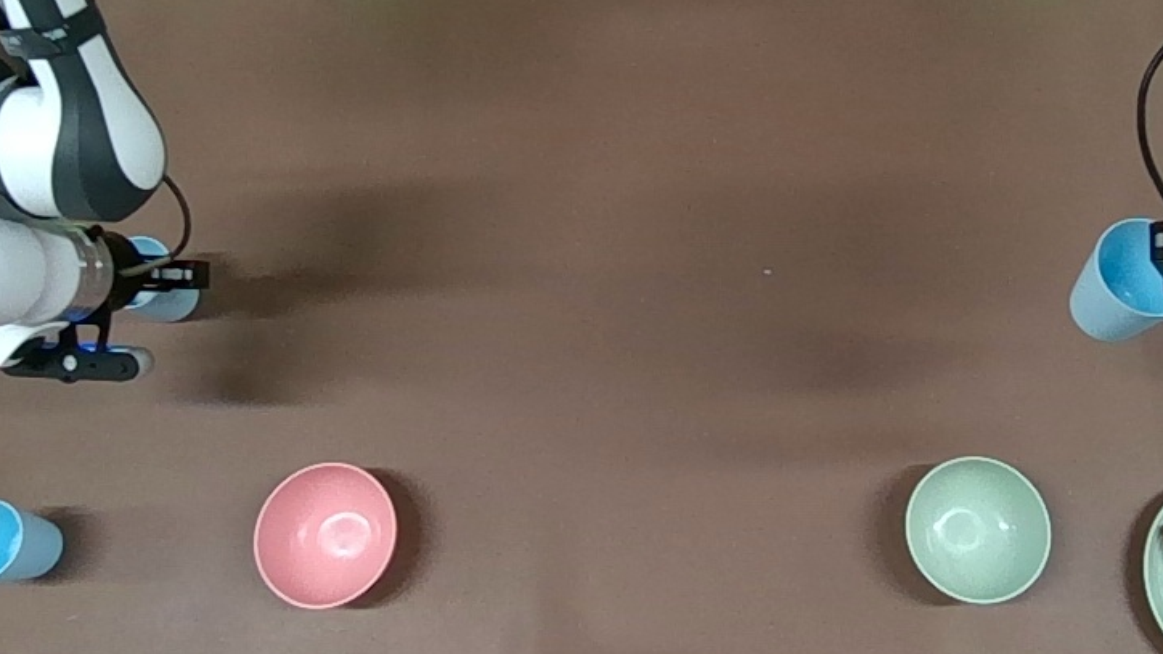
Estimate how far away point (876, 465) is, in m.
1.051
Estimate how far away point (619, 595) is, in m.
1.015
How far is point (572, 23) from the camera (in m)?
1.232
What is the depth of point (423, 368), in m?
1.098
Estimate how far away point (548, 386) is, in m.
1.089
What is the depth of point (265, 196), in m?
1.170
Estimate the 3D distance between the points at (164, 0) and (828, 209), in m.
0.822
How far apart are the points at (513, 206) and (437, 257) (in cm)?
9.8
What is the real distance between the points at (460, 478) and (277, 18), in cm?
60.1
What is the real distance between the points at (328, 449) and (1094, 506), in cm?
76.2
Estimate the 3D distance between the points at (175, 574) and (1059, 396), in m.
0.891
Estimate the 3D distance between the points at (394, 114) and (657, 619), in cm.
62.6
